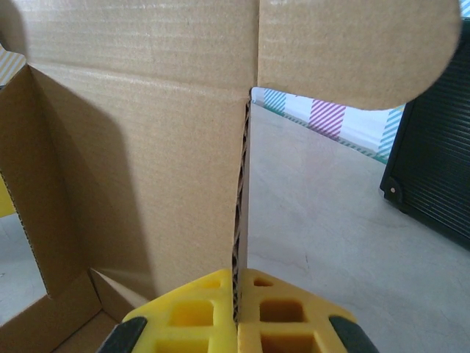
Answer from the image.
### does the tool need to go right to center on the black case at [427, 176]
yes

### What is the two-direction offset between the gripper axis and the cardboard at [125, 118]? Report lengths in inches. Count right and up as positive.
(-1.7, 1.7)

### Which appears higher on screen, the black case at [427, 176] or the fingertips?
the black case at [427, 176]

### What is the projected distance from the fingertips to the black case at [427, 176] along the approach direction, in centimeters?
21.6

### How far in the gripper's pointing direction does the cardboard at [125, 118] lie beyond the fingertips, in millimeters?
44

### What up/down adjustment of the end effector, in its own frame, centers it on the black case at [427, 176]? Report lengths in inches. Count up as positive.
-2.6

